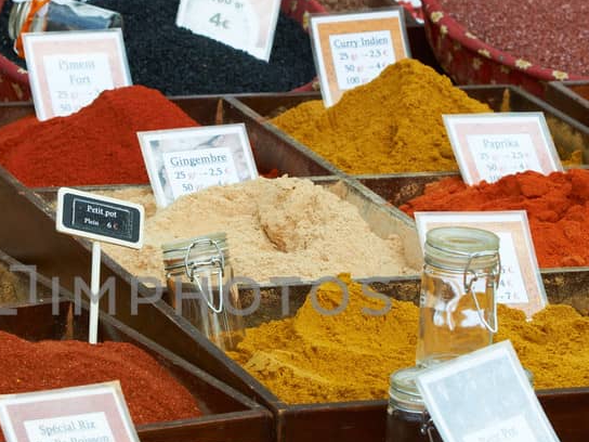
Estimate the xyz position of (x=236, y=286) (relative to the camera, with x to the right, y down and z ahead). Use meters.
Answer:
(-0.07, 0.08, 2.40)

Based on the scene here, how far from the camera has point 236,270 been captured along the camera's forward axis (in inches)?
99.9

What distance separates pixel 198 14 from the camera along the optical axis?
12.0 ft

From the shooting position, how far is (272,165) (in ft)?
10.1

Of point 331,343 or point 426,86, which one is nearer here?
point 331,343

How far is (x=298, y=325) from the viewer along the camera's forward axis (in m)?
2.35

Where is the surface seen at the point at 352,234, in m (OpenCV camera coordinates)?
(0.08, 0.02, 2.70)

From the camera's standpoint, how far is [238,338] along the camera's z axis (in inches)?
93.0

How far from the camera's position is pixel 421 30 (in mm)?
3985

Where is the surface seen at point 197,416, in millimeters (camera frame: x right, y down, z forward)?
(-104, 210, 2039)

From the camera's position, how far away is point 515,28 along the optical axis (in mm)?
3771

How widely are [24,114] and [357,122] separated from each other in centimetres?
57

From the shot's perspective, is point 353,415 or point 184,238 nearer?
point 353,415

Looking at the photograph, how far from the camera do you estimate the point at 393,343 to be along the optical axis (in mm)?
2305

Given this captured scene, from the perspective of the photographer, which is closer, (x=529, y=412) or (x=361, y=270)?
(x=529, y=412)

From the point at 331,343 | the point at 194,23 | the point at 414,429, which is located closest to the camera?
the point at 414,429

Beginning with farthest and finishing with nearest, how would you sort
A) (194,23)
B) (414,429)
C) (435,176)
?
(194,23)
(435,176)
(414,429)

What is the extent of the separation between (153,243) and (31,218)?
0.64 feet

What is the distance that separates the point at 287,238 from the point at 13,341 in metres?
0.61

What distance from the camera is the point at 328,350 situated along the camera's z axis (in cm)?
225

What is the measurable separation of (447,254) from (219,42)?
5.84ft

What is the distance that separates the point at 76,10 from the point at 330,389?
1.51 meters

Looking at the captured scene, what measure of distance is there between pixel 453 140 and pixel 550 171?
17 cm
